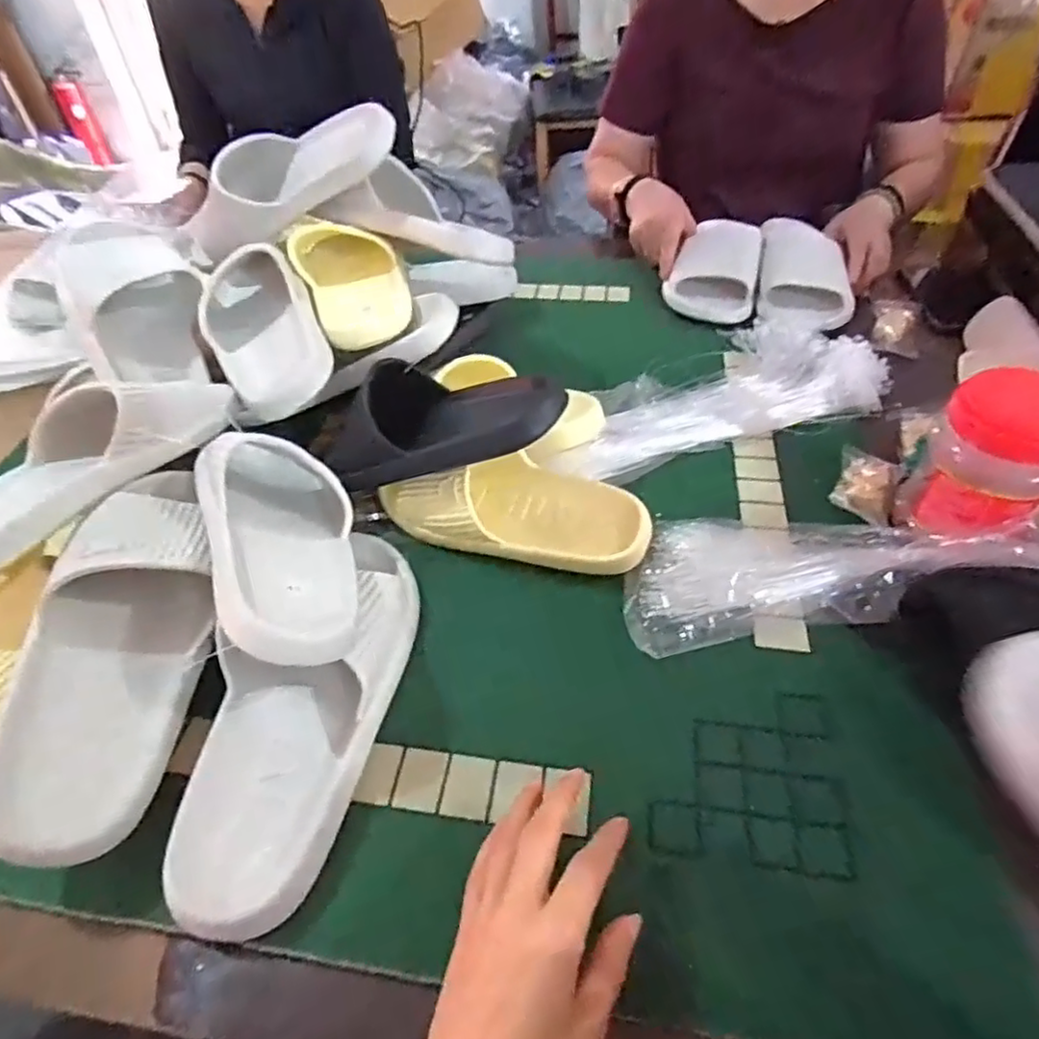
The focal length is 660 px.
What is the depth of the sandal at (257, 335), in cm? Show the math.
Opposite edges: (228, 256), (298, 412)
True size ≈ 16.4 cm
Size in pixels = √((298 - 228)² + (412 - 256)²) = 171 px
Depth = focal length × true size / size in pixels = 660 × 16.4 / 171 = 63.3 cm
